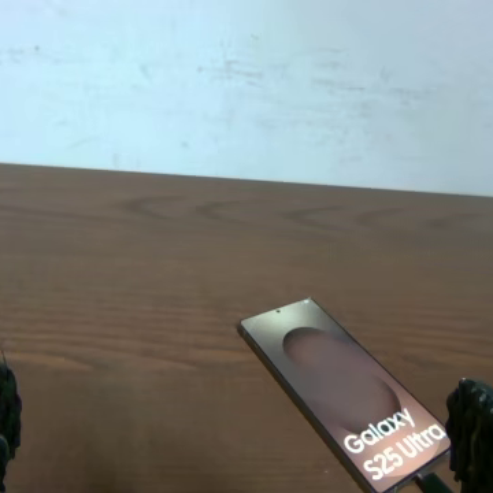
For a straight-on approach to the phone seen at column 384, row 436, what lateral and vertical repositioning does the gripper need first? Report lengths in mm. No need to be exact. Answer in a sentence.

Move the gripper 91 mm to the right and 162 mm down.

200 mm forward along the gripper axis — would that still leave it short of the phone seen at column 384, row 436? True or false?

False.

